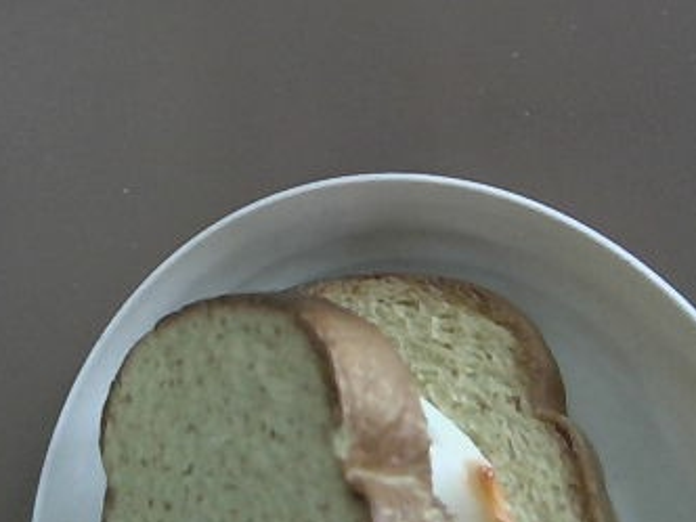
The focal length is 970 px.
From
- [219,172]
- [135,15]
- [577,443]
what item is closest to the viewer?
[577,443]

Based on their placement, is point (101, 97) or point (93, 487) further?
point (101, 97)

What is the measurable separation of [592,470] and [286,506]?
0.292 ft

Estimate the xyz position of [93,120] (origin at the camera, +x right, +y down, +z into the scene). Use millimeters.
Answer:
(-85, -47, 317)

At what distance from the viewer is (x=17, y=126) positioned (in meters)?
0.331

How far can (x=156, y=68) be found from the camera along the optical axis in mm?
307

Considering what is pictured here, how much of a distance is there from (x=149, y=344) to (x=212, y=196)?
11.3 cm

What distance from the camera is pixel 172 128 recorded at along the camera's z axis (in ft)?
0.990

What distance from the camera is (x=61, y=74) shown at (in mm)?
325

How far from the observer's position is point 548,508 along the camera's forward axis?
0.721ft

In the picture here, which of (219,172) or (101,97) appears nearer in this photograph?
(219,172)

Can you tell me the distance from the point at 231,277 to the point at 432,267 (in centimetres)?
5.6

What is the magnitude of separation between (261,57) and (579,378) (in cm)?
13.2

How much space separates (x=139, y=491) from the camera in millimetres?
190

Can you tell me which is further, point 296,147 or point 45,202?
point 45,202

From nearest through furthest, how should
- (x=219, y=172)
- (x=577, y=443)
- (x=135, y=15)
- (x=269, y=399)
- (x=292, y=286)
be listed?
(x=269, y=399)
(x=577, y=443)
(x=292, y=286)
(x=219, y=172)
(x=135, y=15)

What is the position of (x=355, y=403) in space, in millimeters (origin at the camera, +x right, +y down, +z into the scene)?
(1, 21, 150)

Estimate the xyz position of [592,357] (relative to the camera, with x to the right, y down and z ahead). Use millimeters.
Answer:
(57, 22, 235)

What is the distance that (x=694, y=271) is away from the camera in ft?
0.759

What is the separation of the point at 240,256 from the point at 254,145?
0.142 feet

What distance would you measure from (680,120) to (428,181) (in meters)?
0.063

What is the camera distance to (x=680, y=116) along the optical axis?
23.5 centimetres

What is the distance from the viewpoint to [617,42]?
0.243m
